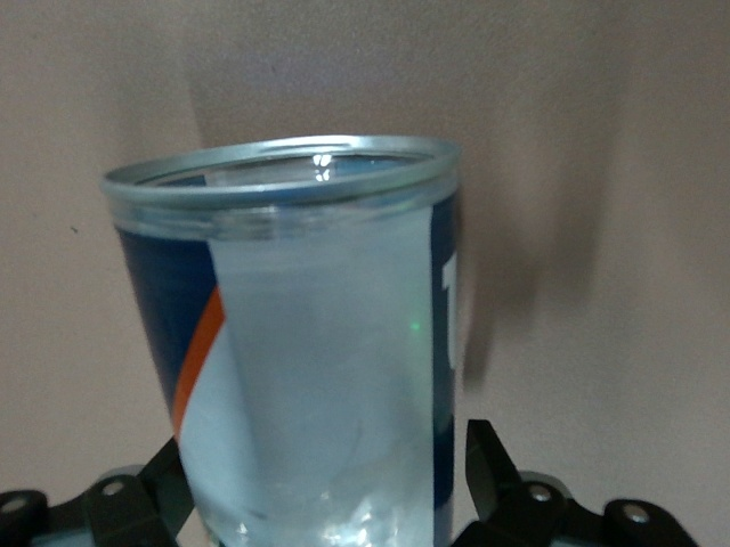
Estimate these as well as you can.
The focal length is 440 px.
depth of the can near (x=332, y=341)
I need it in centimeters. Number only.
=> 8.7
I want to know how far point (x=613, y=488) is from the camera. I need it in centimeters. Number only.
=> 18.0
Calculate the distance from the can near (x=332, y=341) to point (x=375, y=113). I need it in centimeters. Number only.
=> 7.3
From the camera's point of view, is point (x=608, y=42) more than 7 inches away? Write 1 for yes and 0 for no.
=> 0
